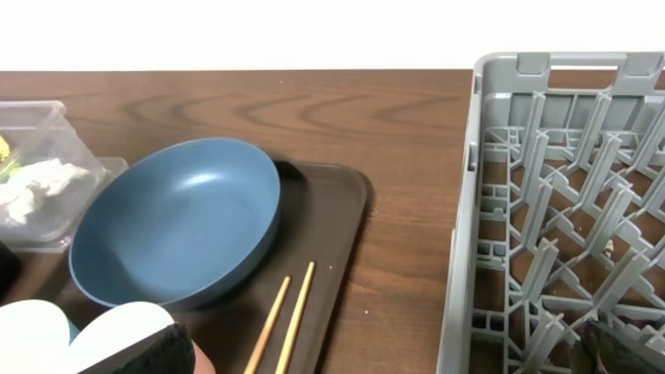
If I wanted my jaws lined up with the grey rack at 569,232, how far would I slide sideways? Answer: It's 16.8cm right.
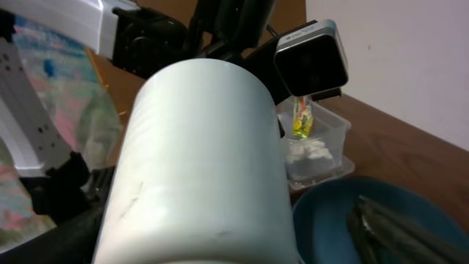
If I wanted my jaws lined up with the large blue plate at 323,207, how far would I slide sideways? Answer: It's 14.6cm right.
